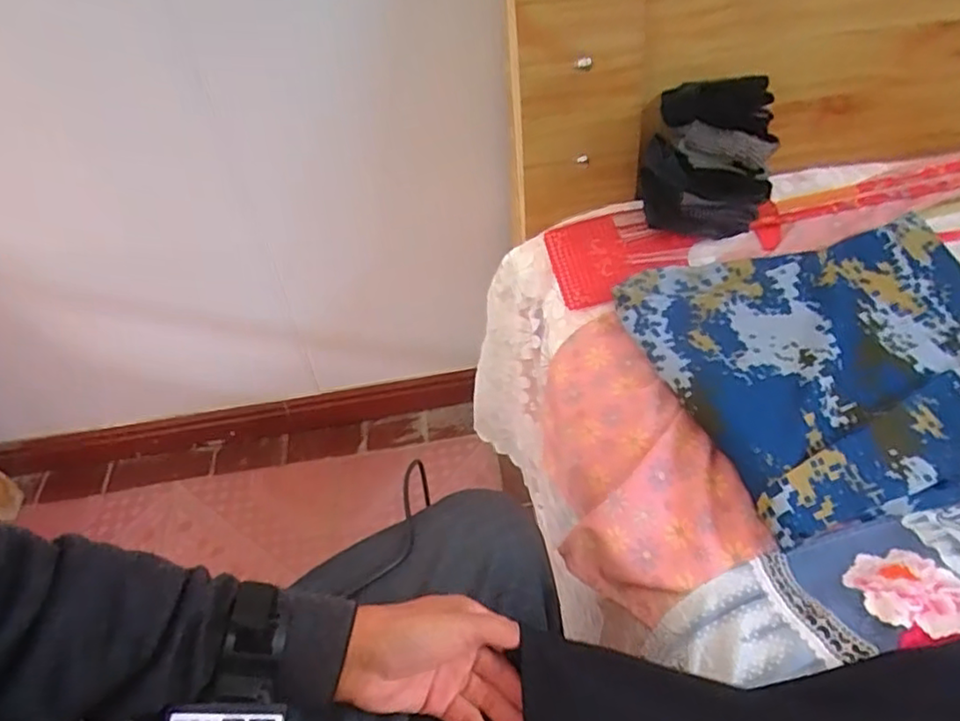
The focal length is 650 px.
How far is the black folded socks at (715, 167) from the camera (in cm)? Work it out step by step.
Edges: (706, 80), (706, 238)
Physical span ≈ 18.6 cm
Span in pixels = 238 − 80 = 158 px
Distance = focal length × physical span ÷ span in pixels = 650 × 18.6 ÷ 158 = 76.5 cm
